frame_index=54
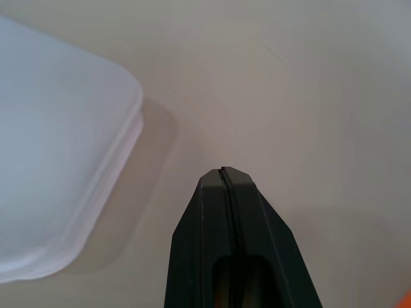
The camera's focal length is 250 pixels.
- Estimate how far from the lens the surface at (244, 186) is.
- About 7 centimetres
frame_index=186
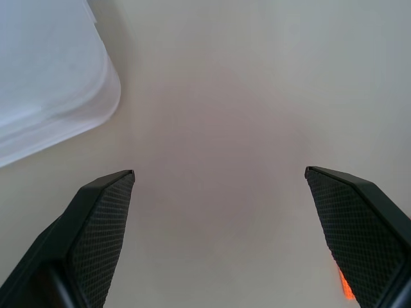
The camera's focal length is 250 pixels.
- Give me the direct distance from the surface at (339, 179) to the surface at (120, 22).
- About 13 centimetres
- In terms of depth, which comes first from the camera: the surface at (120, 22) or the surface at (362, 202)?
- The surface at (362, 202)
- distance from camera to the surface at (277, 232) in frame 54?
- About 6 centimetres
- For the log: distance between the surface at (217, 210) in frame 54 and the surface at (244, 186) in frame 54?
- About 1 centimetre
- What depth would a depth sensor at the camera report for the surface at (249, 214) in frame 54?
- About 6 centimetres
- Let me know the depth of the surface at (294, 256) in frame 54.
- About 6 centimetres
